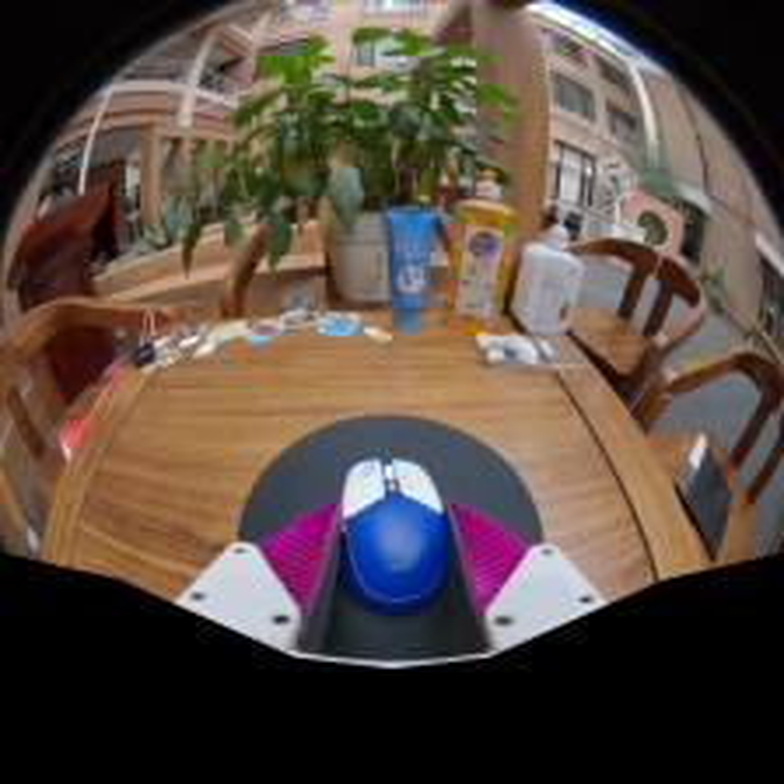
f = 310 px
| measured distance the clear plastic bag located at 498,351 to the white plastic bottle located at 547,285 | 0.127 metres |
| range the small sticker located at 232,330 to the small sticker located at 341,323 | 0.163 metres |
